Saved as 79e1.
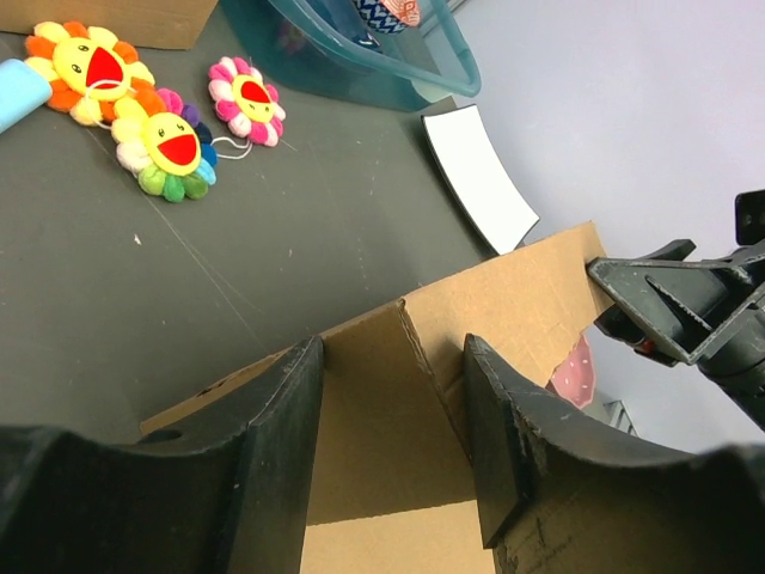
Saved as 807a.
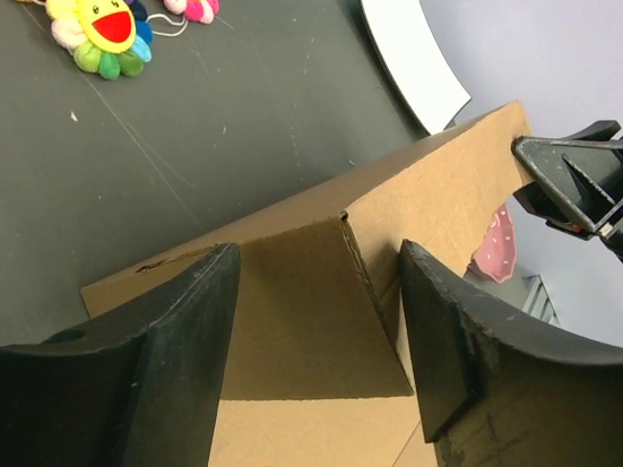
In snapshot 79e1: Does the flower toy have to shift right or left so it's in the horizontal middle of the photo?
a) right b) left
a
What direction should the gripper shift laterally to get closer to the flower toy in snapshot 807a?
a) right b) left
b
